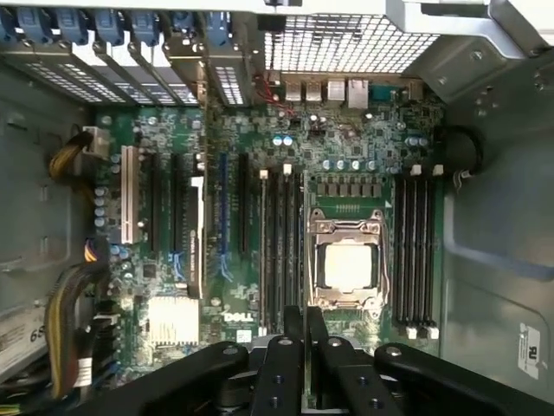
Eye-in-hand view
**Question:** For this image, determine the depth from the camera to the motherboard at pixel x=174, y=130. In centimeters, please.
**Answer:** 31.2 centimeters

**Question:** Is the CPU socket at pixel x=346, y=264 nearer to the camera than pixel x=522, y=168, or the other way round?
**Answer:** Pixel x=522, y=168

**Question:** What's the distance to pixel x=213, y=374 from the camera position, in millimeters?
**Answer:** 91 millimeters

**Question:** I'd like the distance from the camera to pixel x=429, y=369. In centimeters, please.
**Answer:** 9.0 centimeters

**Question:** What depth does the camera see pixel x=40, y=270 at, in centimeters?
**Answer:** 24.7 centimeters

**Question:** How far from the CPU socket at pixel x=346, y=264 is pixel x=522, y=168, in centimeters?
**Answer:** 15.3 centimeters

